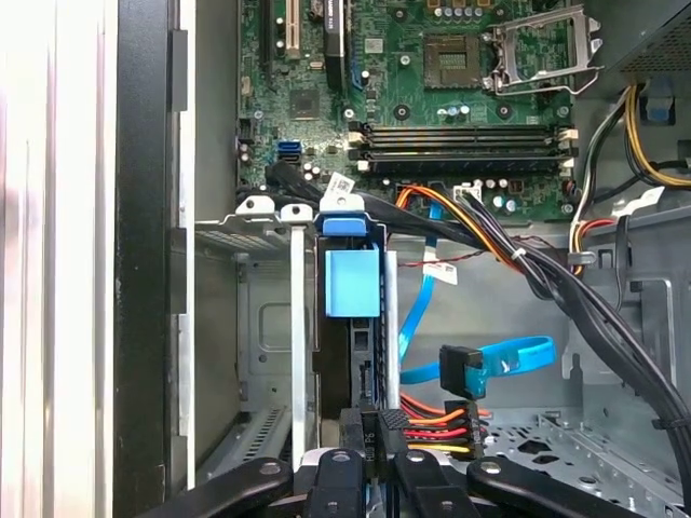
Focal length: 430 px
estimated depth of the spot at 255,45 - 32 centimetres
proximity winner the green motherboard at 432,98 vs the disk at 354,324 - The disk
camera range to the spot at 463,173 - 31 centimetres
